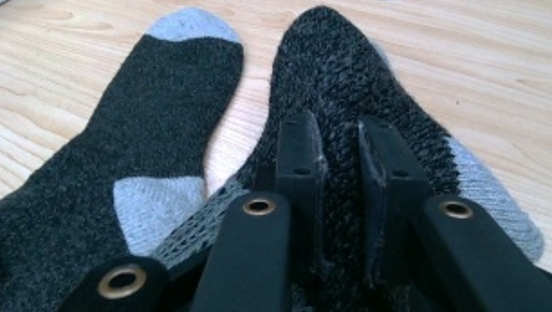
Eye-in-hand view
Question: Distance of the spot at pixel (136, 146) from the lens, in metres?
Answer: 0.253 m

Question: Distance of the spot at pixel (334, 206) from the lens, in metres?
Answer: 0.098 m

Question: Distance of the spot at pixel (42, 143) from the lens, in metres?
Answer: 0.281 m

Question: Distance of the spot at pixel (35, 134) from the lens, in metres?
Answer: 0.288 m

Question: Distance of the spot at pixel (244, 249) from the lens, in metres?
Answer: 0.063 m

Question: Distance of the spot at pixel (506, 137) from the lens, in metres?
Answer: 0.243 m

